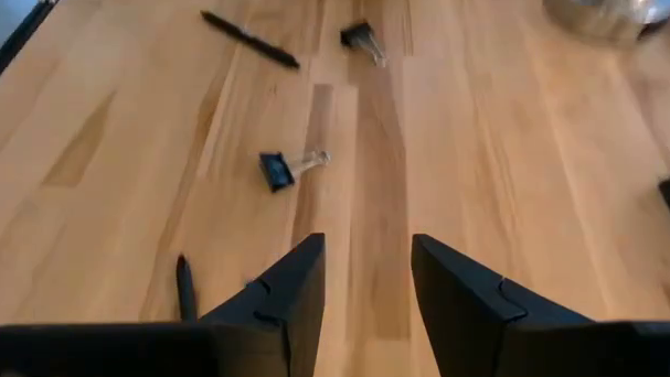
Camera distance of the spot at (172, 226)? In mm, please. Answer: It's 272 mm away.
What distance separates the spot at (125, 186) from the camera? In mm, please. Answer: 290 mm, roughly.
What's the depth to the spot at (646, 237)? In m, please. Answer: Looks like 0.267 m.
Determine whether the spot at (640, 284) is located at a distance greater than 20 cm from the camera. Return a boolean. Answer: true
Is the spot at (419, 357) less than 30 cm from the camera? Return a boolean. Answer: true
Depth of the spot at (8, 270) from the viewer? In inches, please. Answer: It's about 10.0 in away.
